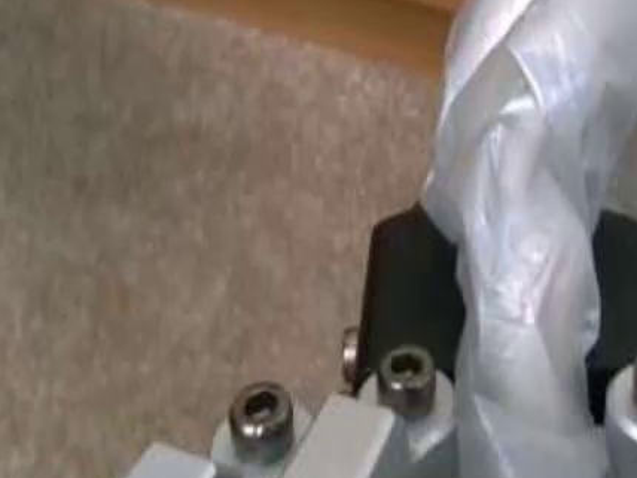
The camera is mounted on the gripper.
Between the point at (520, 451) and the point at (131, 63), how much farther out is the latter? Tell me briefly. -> 35.6 centimetres, approximately.
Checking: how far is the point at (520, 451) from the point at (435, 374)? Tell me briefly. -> Roughly 1.4 centimetres.
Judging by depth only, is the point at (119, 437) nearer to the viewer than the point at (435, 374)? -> No.
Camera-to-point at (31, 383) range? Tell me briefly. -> That's 37.0 centimetres.
